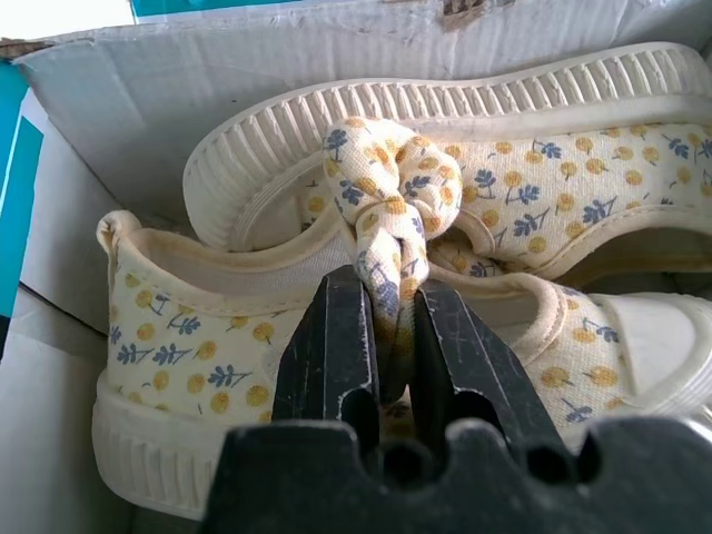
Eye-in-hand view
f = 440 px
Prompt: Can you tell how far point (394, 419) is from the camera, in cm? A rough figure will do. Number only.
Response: 9

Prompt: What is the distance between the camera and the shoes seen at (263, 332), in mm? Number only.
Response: 106

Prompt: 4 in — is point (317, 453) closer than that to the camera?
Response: Yes

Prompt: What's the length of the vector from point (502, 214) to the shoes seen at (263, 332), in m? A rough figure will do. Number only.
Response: 0.07

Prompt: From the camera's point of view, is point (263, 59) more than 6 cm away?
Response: Yes

